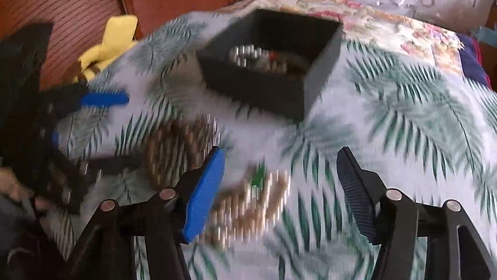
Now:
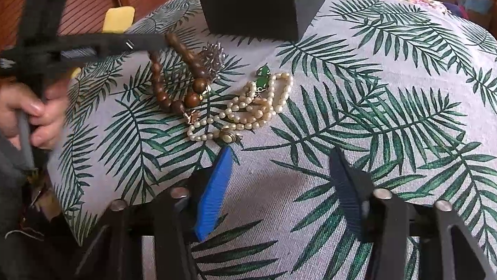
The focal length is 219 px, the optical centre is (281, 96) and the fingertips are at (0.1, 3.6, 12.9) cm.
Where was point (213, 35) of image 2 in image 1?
[210, 94]
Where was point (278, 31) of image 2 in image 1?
[281, 109]
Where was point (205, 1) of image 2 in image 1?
[205, 63]
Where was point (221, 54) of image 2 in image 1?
[216, 134]
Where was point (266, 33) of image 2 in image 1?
[268, 107]
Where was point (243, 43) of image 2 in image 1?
[242, 113]
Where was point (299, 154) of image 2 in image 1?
[286, 273]
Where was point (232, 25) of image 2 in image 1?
[231, 91]
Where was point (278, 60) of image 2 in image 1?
[277, 153]
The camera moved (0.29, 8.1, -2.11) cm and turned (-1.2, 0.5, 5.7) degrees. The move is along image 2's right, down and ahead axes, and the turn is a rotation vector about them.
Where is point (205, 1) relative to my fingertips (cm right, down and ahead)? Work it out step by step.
Same point in image 1: (205, 63)
Lens distortion: too large to triangulate
Depth ~ 23.7 cm
Right of the camera ~ -9.2 cm
Down from the camera ~ -11.6 cm
Offset = (right, down, depth) - fingertips = (-9.2, -11.6, 23.7) - (0.1, 3.6, 12.9) = (-9.3, -15.2, 10.8) cm
If I closed now, would that point be between the fingertips? no
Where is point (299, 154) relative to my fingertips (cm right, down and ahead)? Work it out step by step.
Same point in image 1: (286, 273)
Lens distortion: too large to triangulate
Depth ~ 14.0 cm
Right of the camera = (x - centre x) * depth / focal length = (299 - 281) * 14.0 / 219 = 1.2 cm
Down from the camera = (y - centre y) * depth / focal length = (154 - 96) * 14.0 / 219 = 3.7 cm
Offset = (right, down, depth) - fingertips = (1.2, 3.7, 14.0) - (0.1, 3.6, 12.9) = (1.1, 0.1, 1.1) cm
If I closed now, would that point be between the fingertips? maybe
